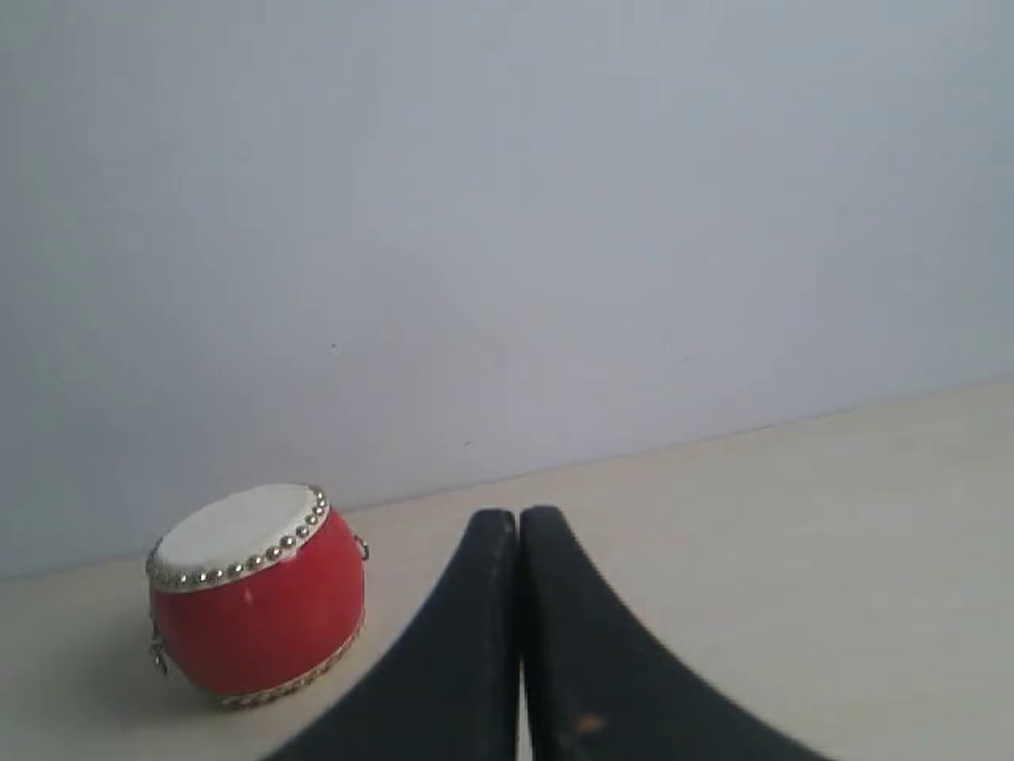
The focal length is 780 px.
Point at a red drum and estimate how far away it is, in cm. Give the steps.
Pixel: (255, 579)
Edge pixels: (150, 599), (364, 590)
Size in the image = √((364 - 150)² + (599 - 590)²) = 214 px
True size ≈ 13.3 cm
Distance from the camera = focal length · true size / size in the image = 780 · 13.3 / 214 = 48.5 cm
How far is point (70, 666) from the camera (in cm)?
60.5
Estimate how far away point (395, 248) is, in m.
0.652
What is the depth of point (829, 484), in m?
0.587
